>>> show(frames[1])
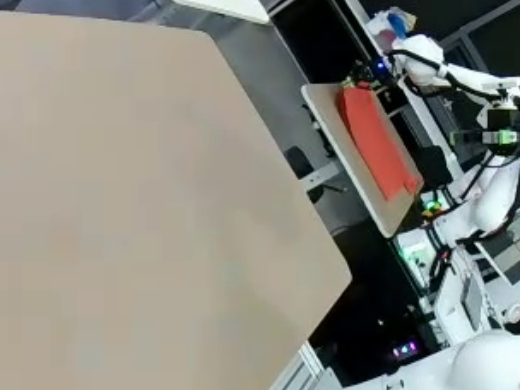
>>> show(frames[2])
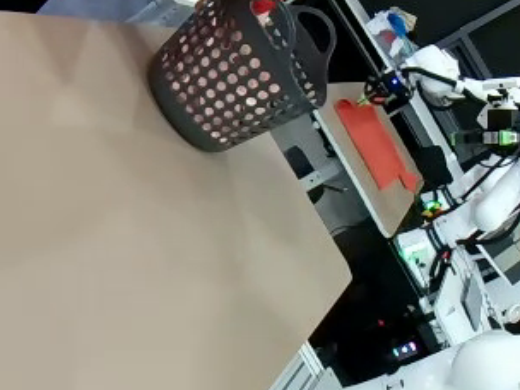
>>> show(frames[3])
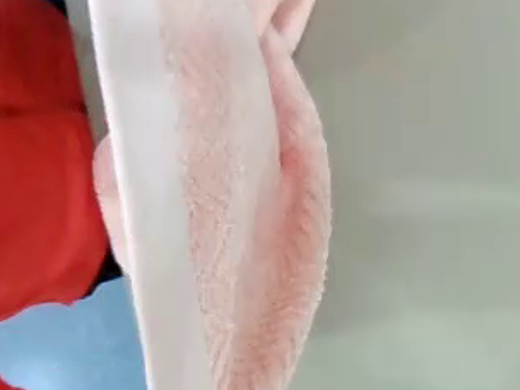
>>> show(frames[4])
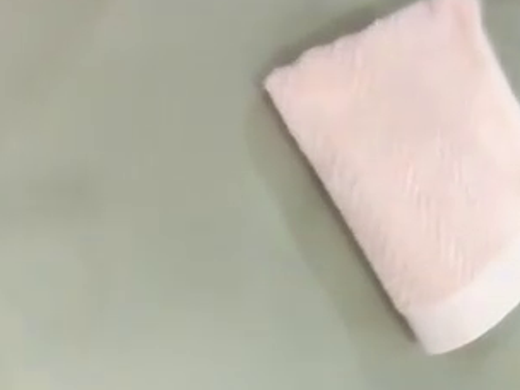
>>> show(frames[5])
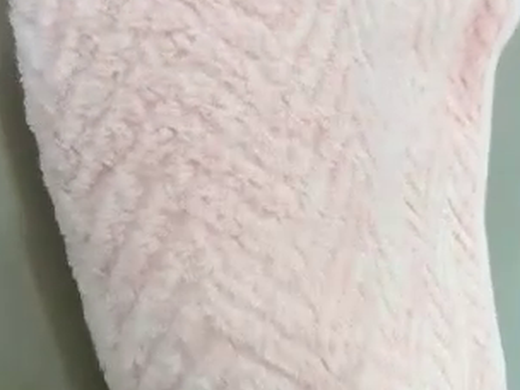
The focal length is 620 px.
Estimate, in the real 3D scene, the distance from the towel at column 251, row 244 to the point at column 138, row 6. 2.2 in
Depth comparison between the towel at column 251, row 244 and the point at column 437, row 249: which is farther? the point at column 437, row 249
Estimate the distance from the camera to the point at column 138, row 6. 4.9 in
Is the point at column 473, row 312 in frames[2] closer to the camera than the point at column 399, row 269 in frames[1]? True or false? false
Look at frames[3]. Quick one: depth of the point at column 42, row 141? 24.7 in
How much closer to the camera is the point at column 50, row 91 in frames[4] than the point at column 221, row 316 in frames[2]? 14.0 in
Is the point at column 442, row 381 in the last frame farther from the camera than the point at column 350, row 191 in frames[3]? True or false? false
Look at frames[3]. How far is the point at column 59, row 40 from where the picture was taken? 27.8 in
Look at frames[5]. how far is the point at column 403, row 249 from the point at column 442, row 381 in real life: 2.3 in
